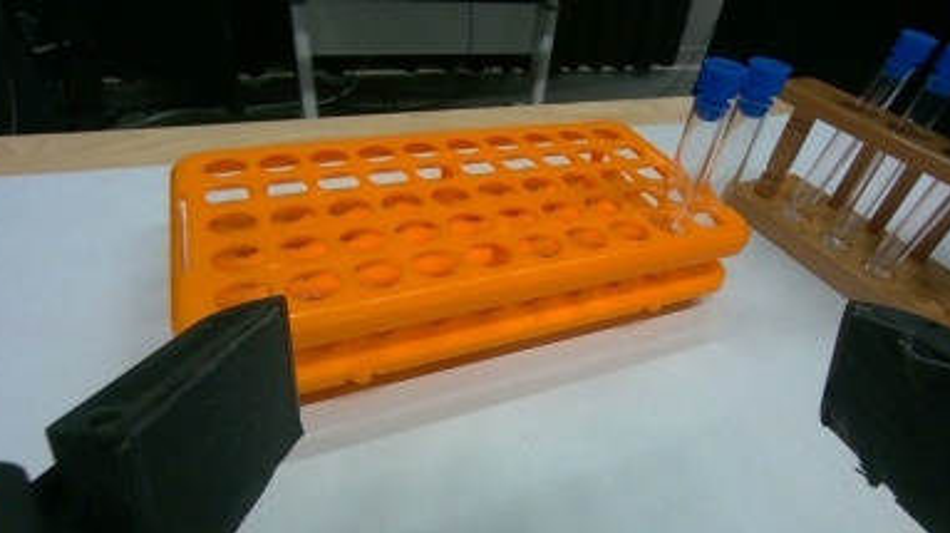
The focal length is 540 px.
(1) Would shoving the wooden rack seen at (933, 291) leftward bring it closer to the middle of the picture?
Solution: yes
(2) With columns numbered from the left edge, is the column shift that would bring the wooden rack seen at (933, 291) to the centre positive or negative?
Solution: negative
